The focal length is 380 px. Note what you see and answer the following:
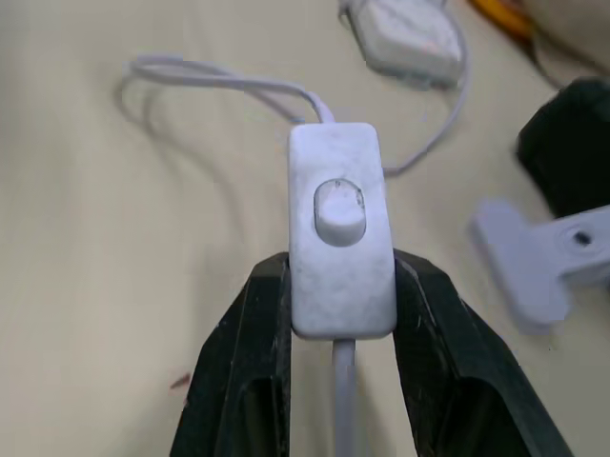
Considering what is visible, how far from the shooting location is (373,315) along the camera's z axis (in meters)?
0.08

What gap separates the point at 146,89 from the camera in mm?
189

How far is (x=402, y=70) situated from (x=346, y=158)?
0.22 meters

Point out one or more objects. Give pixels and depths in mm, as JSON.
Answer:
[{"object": "switch", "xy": [339, 243], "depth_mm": 86}]

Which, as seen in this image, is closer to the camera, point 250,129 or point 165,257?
point 165,257

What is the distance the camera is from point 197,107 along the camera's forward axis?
0.634ft

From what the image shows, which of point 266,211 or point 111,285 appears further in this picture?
point 266,211

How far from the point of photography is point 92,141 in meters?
0.16

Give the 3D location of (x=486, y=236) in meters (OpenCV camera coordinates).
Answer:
(0.097, 0.004, 0.196)

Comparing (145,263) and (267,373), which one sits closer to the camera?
(267,373)

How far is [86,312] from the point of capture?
0.393 feet

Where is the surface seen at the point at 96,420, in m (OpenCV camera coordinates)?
(-0.057, 0.054, 0.104)

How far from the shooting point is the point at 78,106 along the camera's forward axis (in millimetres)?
168

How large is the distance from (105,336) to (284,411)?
7.9cm

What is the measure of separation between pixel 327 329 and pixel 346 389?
1.6 centimetres

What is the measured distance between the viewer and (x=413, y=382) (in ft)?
0.24

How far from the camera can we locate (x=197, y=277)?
0.14 metres
